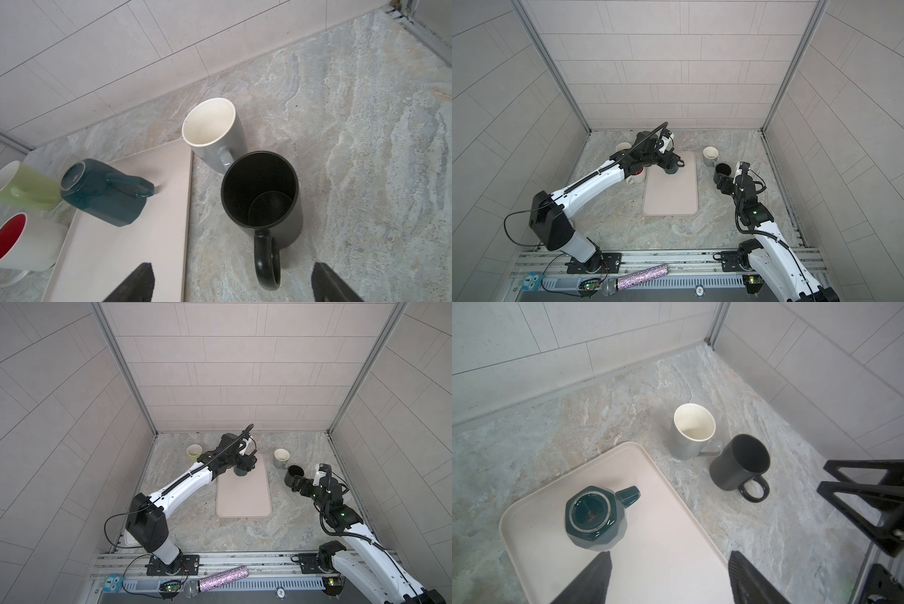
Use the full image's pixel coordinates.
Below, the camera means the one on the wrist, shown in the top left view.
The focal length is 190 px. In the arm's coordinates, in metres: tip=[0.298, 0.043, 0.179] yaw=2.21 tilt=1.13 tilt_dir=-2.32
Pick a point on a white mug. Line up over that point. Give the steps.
White mug: pixel (30, 246)
Where the gripper would land: (285, 295)
Offset right in the image: about -0.426 m
Offset up in the image: about 0.069 m
Image right, in the arm's axes = (cos(yaw), sin(yaw)) = (cos(2.21), sin(2.21)) = (-0.597, 0.803)
Image up, in the arm's axes = (-sin(yaw), cos(yaw)) = (-0.803, -0.597)
Move = offset right * image right + offset up * image up = -0.426 * (-0.597, 0.803) + 0.069 * (-0.803, -0.597) = (0.199, -0.383) m
Goal = tip + move = (0.298, 0.043) + (0.199, -0.383) = (0.497, -0.340) m
Distance to move = sqrt(0.199^2 + (-0.383)^2) = 0.432 m
Lined up before the move (within 0.02 m)? 0.432 >= 0.02, so no
